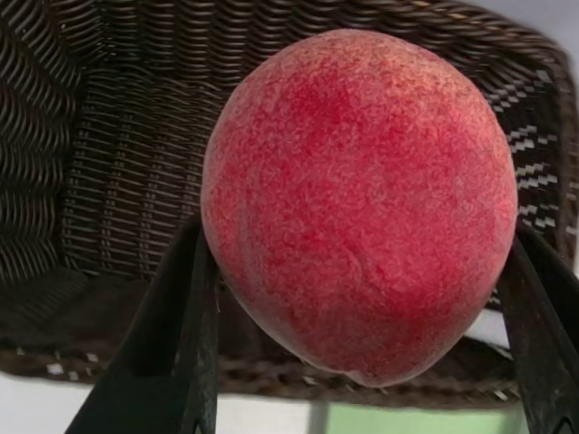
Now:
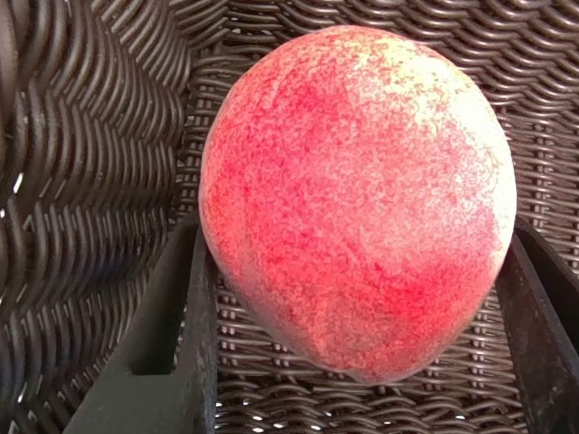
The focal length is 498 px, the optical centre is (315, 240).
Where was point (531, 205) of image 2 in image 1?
hidden
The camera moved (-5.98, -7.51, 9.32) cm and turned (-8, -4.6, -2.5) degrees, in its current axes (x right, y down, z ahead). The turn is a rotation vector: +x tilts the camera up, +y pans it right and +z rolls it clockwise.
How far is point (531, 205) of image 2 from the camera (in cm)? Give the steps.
In image 1: hidden, so can't triangulate
Estimated depth ~ 21.4 cm
